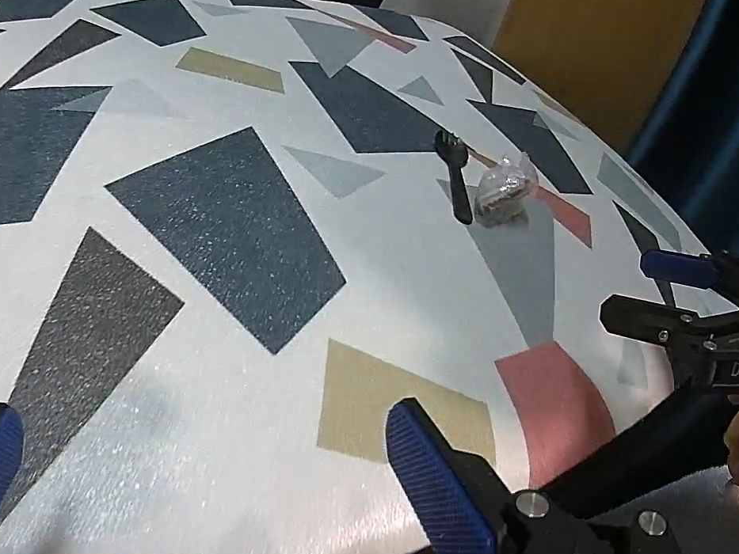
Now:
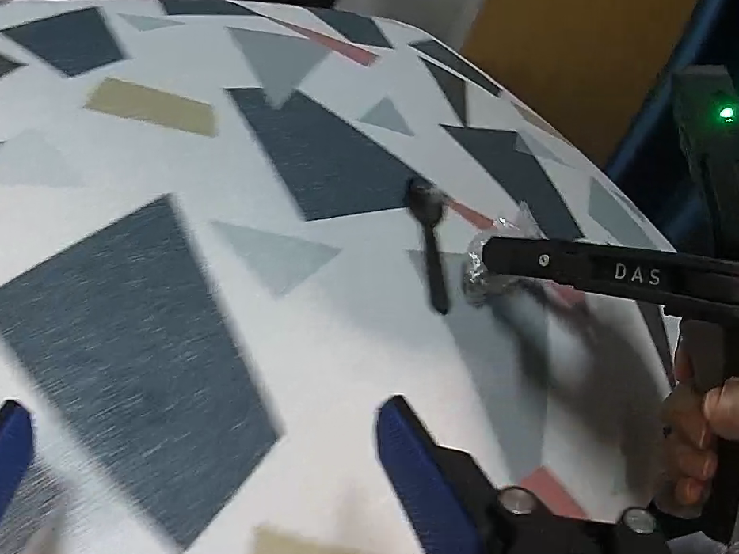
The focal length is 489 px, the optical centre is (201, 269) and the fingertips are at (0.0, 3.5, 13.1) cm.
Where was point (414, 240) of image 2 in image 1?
[443, 173]
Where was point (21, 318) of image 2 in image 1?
[141, 197]
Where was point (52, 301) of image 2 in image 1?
[165, 187]
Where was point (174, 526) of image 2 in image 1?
[265, 336]
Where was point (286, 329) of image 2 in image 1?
[345, 218]
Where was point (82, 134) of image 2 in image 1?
[177, 85]
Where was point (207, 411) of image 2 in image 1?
[289, 263]
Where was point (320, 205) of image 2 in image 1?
[368, 143]
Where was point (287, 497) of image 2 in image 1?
[352, 325]
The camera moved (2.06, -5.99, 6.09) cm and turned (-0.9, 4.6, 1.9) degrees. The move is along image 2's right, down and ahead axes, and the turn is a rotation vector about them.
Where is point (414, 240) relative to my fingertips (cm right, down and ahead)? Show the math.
Same point in image 1: (443, 173)
Lens distortion: too large to triangulate
Depth by eye ~ 25.6 cm
Right of the camera ~ 12.0 cm
Down from the camera ~ -1.6 cm
Offset = (right, down, depth) - fingertips = (12.0, -1.6, 25.6) - (0.0, 3.5, 13.1) = (12.0, -5.1, 12.5) cm
Between the fingers? no
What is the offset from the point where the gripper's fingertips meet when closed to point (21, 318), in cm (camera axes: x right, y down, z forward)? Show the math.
Same point in image 1: (141, 197)
Lens distortion: small
Without the rotation = (141, 197) rotated by (0.9, -4.6, -1.9) degrees = (98, 191)
Disparity in y = 191 - 318 = -127 px
Pixels from centre = 191 - 269 = -78 px
Depth = (focal length * move down - pixels from centre * move ahead) / disparity = (489 * (-5.99) - (-78) * 6.09) / (-127) = (-2929.11 - (-475.02)) / (-127) = -2454.09 / (-127) = 19.3 cm
Right of the camera ~ -7.5 cm
Down from the camera ~ 2.1 cm
Offset = (right, down, depth) - fingertips = (-7.5, 2.1, 19.3) - (0.0, 3.5, 13.1) = (-7.5, -1.4, 6.2) cm
Between the fingers? no
